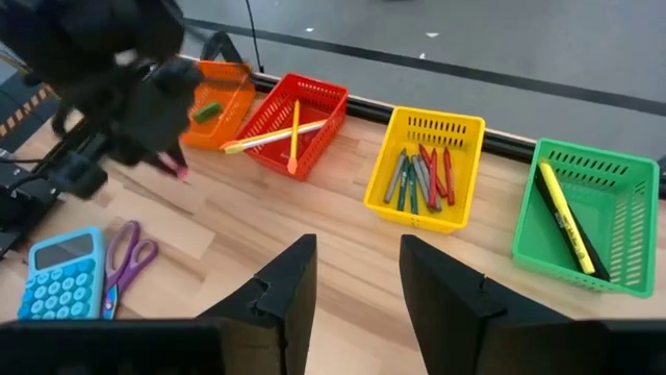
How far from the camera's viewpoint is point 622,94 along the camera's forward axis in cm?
141.9

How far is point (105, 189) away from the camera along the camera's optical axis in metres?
0.555

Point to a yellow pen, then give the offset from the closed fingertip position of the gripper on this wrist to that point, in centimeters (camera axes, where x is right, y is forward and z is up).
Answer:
(563,217), offset (24.4, 25.7, -1.2)

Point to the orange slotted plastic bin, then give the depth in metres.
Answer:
[216,102], 0.580 metres

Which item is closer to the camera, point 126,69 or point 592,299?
point 126,69

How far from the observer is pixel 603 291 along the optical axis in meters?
0.332

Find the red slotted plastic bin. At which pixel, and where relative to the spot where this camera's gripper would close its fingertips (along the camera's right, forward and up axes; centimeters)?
(305,118), offset (-4.9, 43.0, 13.1)

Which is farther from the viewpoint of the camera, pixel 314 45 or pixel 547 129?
pixel 314 45

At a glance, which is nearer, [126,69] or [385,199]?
[126,69]

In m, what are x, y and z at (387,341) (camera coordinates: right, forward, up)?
(0.062, 0.363, -0.164)

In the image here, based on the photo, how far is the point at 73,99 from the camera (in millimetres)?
295

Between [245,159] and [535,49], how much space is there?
5.589 ft

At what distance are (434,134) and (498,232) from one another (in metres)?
0.150

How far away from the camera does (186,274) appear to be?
17.69 inches

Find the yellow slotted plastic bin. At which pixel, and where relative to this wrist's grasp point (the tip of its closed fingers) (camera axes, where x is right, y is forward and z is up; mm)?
(427,156), offset (122, 350, 62)

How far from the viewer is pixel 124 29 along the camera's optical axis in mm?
260

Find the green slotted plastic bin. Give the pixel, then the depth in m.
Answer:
[586,218], 0.385 m

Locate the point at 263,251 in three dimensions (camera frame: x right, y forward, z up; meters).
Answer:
(-0.087, 0.445, -0.082)

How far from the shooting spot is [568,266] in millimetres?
362

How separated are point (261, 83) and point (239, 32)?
1767mm

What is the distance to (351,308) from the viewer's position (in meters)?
0.388

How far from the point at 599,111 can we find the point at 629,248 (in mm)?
1404
